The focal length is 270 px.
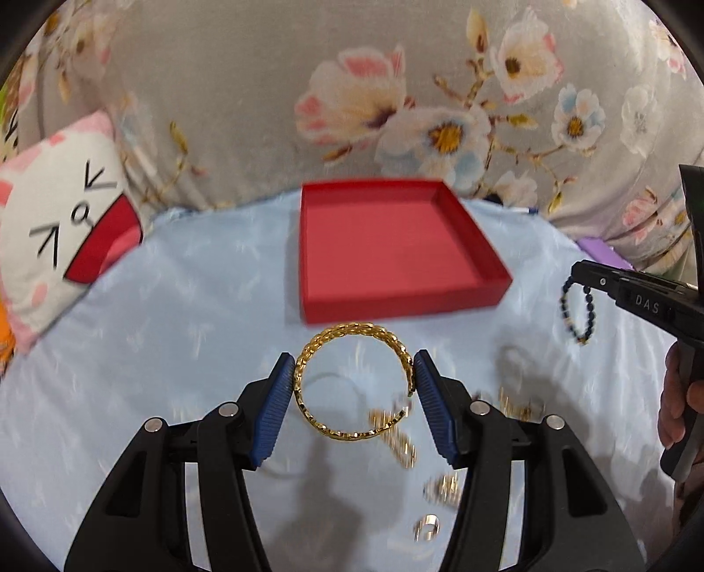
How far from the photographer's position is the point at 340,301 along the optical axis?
26.2 centimetres

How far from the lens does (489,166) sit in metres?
0.47

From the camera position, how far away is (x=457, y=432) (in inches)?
2.58

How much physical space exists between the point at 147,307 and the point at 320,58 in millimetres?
434

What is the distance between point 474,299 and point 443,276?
62 mm

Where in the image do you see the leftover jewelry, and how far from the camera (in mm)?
[440, 484], 164 mm

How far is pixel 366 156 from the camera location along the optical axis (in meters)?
0.45

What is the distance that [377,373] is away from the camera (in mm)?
248

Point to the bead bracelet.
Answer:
(579, 313)

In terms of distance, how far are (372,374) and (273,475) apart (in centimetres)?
13.1

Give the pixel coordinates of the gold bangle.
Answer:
[352,383]

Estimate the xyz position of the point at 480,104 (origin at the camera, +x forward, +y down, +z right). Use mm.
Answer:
(356, -317, 223)

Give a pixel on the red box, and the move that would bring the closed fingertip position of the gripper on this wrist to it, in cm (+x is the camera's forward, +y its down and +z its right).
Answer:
(387, 255), offset (24.1, -7.6, 4.9)

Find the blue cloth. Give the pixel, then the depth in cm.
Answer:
(185, 352), 24.6 cm

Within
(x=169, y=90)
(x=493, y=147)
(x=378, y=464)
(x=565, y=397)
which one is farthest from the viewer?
(x=493, y=147)

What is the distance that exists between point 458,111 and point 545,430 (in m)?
0.48

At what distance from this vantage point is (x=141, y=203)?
44.1cm

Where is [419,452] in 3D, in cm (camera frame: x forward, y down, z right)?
(18.8, 13.8, 5.5)

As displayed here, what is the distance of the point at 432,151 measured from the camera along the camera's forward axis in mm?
441

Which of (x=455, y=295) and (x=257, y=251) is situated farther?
(x=257, y=251)

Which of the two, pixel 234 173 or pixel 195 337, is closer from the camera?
pixel 195 337

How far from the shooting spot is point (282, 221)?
1.424ft
